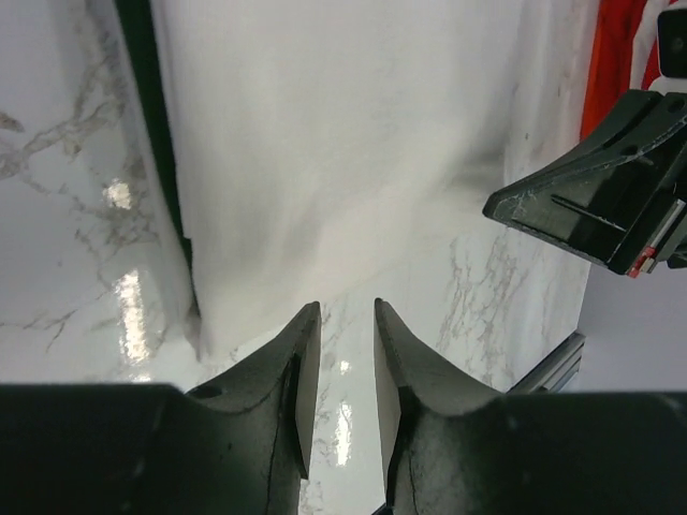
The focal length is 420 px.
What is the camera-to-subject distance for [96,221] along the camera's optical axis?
15.1cm

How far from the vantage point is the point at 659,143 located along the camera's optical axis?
0.702 ft

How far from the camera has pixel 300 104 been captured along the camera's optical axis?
19.8 centimetres

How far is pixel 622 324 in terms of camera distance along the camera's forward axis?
0.737 metres

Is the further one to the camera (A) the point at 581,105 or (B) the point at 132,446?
(A) the point at 581,105

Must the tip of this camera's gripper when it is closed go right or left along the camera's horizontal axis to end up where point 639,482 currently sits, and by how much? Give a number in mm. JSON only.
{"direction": "right", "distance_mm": 22}

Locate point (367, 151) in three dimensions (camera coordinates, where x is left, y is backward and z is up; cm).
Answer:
(-1.0, -23.9, 6.1)

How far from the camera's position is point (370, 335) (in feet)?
0.950

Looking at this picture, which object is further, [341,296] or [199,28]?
[341,296]

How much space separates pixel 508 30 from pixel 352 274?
237 mm

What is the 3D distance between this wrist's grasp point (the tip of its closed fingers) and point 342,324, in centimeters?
11.8

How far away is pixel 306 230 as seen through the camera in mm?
219

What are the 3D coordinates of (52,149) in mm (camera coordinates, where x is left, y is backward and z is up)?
(98, -137, 36)

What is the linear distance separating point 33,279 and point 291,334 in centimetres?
9.9

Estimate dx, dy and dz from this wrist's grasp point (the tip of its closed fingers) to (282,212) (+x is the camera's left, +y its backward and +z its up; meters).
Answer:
(0.031, -0.055, 0.041)

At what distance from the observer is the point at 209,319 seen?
178 millimetres

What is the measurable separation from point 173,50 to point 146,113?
23mm

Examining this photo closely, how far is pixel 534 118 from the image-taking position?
1.313ft

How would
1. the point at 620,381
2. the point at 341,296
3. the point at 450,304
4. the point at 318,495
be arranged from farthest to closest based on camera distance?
the point at 620,381 > the point at 450,304 > the point at 318,495 > the point at 341,296

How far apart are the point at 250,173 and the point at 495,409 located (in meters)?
0.165

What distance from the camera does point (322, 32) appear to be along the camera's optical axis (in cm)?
19.2

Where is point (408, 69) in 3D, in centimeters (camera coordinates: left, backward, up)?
(-3.5, -24.6, 11.2)

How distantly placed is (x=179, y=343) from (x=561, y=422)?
182 mm

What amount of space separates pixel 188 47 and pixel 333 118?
0.088m

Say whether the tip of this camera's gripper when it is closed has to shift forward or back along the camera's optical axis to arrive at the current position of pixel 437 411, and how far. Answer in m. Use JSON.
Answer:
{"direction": "back", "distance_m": 0.096}

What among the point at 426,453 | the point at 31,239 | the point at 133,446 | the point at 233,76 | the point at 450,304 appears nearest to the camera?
the point at 133,446
